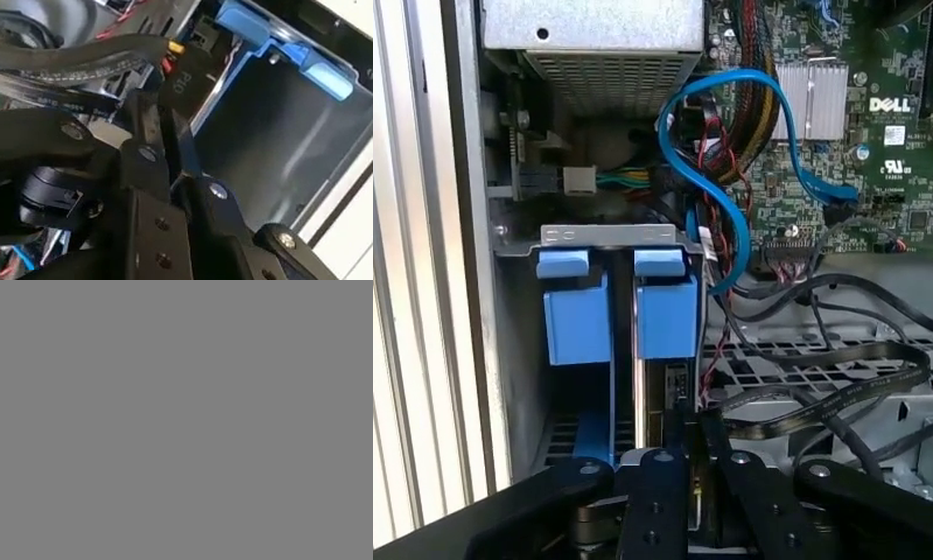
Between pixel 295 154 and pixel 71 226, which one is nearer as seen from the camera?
pixel 71 226

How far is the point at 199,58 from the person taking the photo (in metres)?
0.163

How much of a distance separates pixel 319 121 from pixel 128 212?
0.127m

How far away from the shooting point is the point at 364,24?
0.486 feet

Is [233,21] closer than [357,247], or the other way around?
[233,21]

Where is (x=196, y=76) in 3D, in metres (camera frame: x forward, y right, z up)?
(0.165, 0.003, 0.021)

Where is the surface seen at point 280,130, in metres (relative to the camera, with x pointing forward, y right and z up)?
(0.226, 0.041, 0.004)

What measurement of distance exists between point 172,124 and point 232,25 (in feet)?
0.114

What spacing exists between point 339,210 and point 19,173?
4.41 inches

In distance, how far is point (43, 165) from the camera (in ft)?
0.333

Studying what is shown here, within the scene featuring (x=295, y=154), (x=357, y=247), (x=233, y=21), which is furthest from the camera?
(x=357, y=247)

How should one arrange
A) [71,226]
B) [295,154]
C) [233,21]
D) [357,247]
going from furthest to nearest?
[357,247] > [295,154] > [233,21] > [71,226]

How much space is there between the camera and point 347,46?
165 millimetres

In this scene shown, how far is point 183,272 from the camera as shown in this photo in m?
0.085

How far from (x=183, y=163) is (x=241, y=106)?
0.491 feet

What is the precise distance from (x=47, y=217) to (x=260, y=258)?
0.045 meters

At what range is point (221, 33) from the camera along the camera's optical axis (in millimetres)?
161

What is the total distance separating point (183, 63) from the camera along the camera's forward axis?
163 mm

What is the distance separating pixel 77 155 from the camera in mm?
108

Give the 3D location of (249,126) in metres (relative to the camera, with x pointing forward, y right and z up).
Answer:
(0.257, 0.031, 0.007)

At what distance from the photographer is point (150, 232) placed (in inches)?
3.54

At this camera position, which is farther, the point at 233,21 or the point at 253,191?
the point at 253,191

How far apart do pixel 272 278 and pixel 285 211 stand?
9.5 cm
